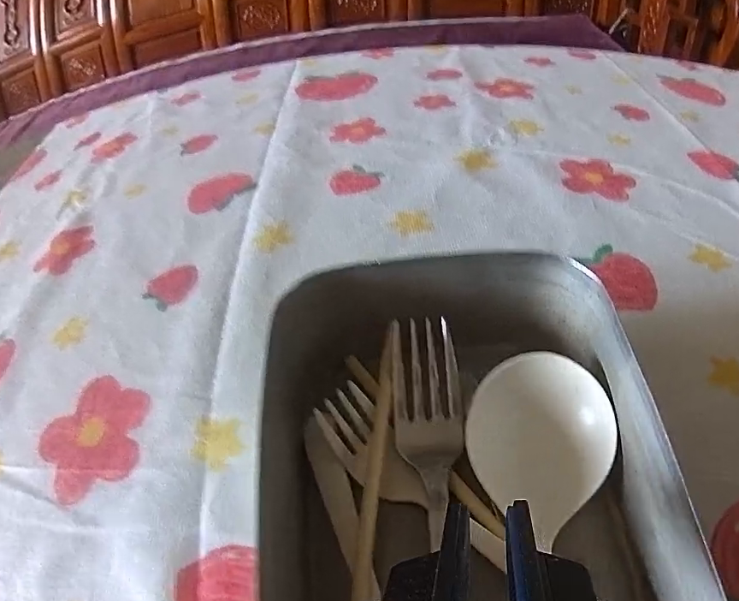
closest between the spot at pixel (620,59) and the spot at pixel (563,190): spot at pixel (563,190)
the spot at pixel (657,434) depth estimate (centimetres): 13.5
the spot at pixel (233,374) vs the spot at pixel (180,260) closest: spot at pixel (233,374)
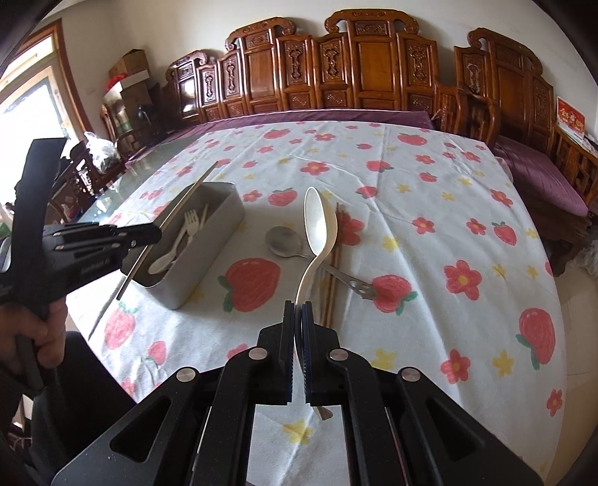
closest between the spot at pixel (397,191) and the spot at pixel (433,97): spot at pixel (397,191)
the spot at pixel (468,335) depth estimate (centimetres): 18.1
the spot at pixel (337,64) vs the spot at pixel (272,281) closest: spot at pixel (272,281)
